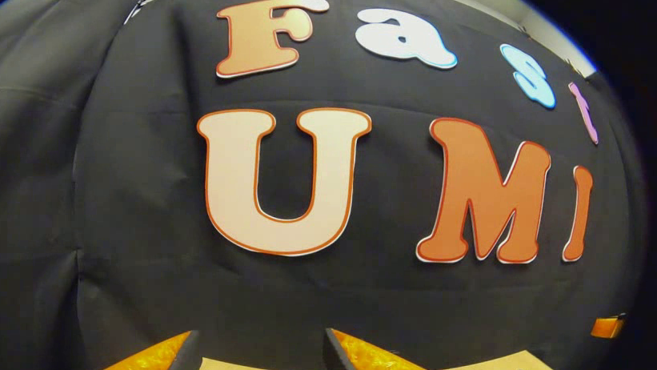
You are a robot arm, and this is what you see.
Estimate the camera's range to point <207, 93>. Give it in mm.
524 millimeters.
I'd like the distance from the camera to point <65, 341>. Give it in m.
0.225 meters.
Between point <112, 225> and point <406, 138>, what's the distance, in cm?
66.6 centimeters.
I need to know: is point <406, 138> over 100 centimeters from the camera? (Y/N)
N.
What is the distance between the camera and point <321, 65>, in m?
0.526 meters.
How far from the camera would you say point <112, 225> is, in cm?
41.0 centimeters.
